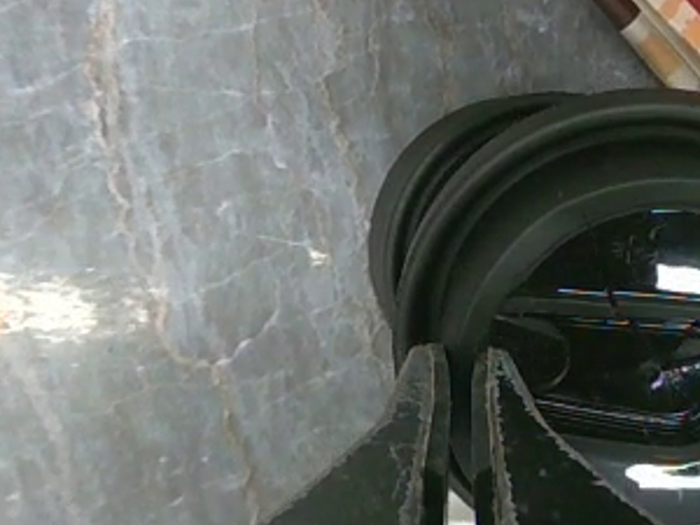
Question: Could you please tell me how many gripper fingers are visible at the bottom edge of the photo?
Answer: Two gripper fingers

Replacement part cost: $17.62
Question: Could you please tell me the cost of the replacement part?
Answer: The replacement part costs $17.62.

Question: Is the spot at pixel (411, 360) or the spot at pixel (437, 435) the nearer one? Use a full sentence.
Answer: From the camera's viewpoint, the closer of the spot at pixel (411, 360) and the spot at pixel (437, 435) is the spot at pixel (437, 435).

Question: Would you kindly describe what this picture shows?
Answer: A glossy black round object with a thick matte rim sits on a grey, veined, marble-like surface, with two dark gripper fingers in front of it and a bit of checked material in the top right corner.

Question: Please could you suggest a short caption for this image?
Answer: Gripper over a round black object

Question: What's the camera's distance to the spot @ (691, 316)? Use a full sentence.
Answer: Seen from the camera, the spot @ (691, 316) lies at a depth of 5.7 in.

